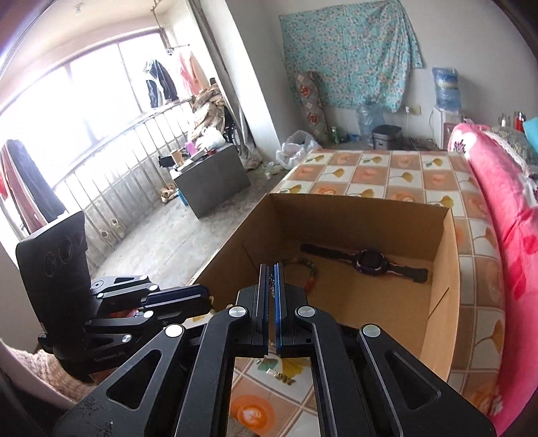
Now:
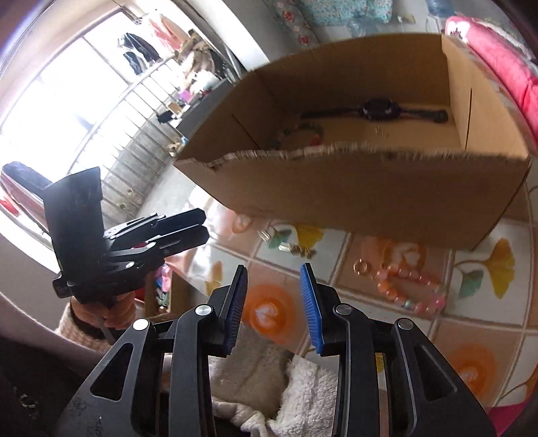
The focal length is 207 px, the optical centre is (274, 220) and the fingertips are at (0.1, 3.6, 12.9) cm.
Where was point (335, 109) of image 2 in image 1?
[333, 251]
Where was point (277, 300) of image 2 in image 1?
[261, 407]
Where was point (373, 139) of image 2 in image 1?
[358, 296]
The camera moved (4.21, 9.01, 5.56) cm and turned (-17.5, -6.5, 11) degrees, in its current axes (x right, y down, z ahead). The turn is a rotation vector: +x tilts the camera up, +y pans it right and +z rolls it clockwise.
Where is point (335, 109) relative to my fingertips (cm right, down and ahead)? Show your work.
Same point in image 1: (333, 251)
Lens distortion: too large to triangulate
Estimated depth ≈ 26.8 cm
Right of the camera ≈ 9.1 cm
Down from the camera ≈ -16.7 cm
From the fingertips = (right, down, depth) - fingertips = (9.1, -16.7, 26.8) - (0.1, 3.6, 12.9) = (9.0, -20.3, 13.9) cm
Is that point where the fingertips would close? no
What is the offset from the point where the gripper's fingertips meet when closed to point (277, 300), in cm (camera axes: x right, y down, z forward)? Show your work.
Same point in image 1: (261, 407)
Lens distortion: too large to triangulate
Estimated depth ≈ 17.4 cm
Right of the camera ≈ 0.2 cm
Down from the camera ≈ 7.1 cm
From the fingertips = (right, down, depth) - fingertips = (0.2, 7.1, 17.4) - (0.1, 3.6, 12.9) = (0.1, 3.5, 4.5) cm
Is that point where the fingertips would close? no
